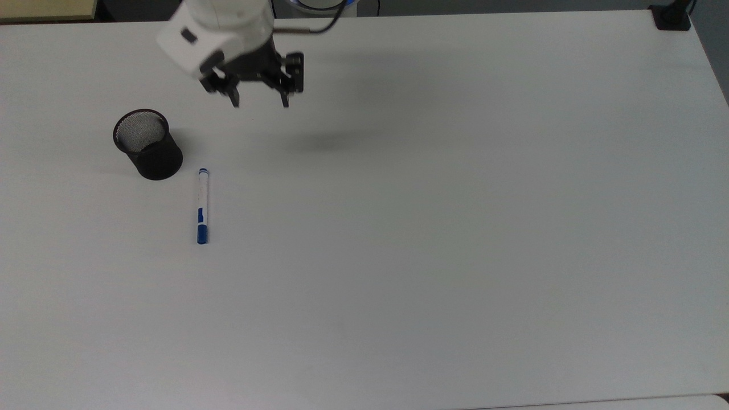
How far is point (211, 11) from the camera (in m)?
0.50
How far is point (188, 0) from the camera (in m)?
0.51
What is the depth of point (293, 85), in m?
0.68
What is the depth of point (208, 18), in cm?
51.0
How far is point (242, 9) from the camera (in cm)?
50.8
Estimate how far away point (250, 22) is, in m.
0.53
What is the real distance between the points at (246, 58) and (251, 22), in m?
0.06
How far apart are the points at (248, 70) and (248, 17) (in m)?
0.09
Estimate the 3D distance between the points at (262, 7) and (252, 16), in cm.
1.5
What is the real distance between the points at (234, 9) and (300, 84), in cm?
18.5
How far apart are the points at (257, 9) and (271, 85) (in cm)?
15.7
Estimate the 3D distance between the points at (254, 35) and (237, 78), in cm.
11.5
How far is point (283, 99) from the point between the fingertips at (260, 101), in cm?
4.5
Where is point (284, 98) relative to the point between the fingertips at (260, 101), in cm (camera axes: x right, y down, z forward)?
3.9, 0.2, -2.7
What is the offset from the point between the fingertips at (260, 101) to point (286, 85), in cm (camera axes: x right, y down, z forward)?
4.6, -1.2, -4.8
